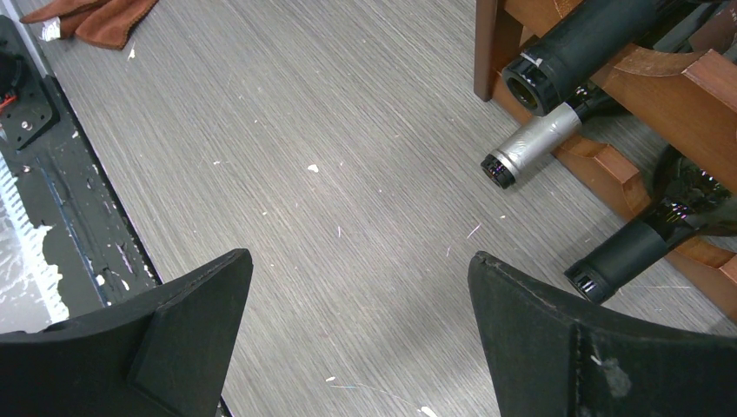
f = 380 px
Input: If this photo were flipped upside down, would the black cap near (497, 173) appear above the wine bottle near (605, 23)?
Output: yes
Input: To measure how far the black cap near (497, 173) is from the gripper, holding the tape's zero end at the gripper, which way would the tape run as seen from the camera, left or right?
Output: right
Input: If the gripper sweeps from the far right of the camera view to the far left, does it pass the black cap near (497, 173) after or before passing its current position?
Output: before
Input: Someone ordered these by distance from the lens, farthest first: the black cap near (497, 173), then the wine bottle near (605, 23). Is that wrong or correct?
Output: correct
